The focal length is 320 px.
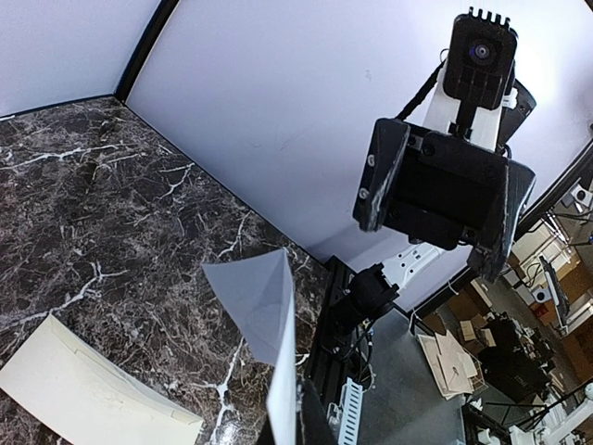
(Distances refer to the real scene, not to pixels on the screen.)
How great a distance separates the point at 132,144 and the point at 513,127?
0.658 meters

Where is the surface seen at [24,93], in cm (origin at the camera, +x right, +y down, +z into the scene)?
(-52.0, -25.7, 43.7)

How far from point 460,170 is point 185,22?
753 millimetres

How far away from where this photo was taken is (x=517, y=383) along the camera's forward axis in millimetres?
2599

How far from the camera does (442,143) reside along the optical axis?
16.6 centimetres

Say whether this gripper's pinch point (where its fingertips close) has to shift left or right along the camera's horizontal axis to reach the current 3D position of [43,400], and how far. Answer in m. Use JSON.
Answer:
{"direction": "left", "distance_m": 0.249}

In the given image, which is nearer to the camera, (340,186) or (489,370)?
(340,186)

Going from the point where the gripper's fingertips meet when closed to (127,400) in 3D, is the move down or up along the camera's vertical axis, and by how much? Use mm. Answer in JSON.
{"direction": "down", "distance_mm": 139}

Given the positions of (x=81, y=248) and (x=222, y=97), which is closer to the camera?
(x=81, y=248)

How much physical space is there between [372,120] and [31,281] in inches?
26.49

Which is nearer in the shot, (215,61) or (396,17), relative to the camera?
(396,17)

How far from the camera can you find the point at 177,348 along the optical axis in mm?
373

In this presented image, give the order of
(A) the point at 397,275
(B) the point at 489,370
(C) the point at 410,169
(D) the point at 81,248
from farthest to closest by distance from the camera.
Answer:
(B) the point at 489,370 > (A) the point at 397,275 > (D) the point at 81,248 > (C) the point at 410,169

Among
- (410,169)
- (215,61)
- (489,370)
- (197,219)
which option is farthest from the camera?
(489,370)

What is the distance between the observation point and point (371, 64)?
1.964ft

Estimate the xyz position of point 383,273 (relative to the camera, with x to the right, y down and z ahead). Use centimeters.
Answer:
(16.5, 8.7, 53.4)

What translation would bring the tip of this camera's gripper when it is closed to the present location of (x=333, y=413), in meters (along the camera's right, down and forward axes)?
(0.068, 0.245, 0.347)

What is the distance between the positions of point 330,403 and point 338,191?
46.2 cm

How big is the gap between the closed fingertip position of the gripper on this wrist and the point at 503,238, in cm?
10.1

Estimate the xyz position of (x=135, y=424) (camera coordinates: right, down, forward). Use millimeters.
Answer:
(-164, 214, 267)

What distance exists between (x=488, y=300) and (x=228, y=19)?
12.557 ft

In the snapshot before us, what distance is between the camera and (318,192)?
74.6cm

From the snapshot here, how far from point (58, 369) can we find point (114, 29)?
0.680 meters

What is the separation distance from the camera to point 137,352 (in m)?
0.333

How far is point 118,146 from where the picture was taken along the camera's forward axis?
1.880ft

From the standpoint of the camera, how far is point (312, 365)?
0.499 m

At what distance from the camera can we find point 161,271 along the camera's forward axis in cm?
44.5
